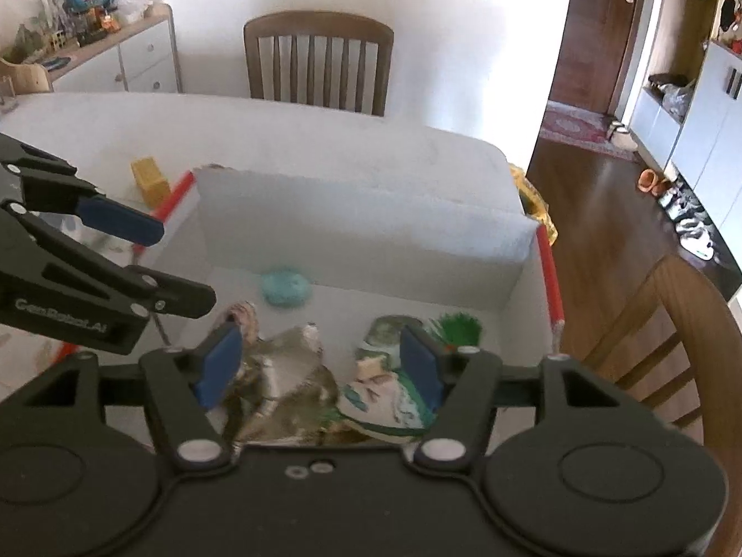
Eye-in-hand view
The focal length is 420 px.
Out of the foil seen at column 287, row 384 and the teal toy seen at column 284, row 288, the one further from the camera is the teal toy.
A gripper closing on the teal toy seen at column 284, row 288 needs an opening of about 1.7 inches.
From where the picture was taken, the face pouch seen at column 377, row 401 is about 9.2 inches away.
